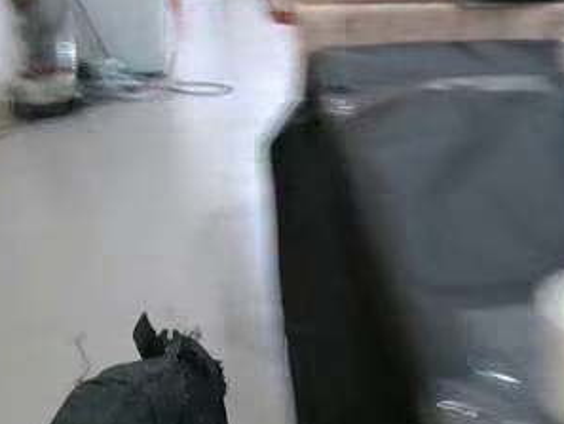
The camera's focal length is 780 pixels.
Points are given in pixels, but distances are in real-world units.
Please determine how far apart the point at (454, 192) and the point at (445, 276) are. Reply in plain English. Roughly 9.0 centimeters.
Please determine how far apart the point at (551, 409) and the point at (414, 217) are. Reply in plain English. Roughly 15.4 centimeters.
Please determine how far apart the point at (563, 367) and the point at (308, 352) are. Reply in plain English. Roughly 71.8 centimeters.
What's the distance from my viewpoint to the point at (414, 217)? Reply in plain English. Approximately 36.3 centimeters.
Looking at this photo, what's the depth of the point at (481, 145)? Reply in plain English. About 44.9 centimeters from the camera.
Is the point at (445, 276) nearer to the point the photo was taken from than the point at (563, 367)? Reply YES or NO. NO.
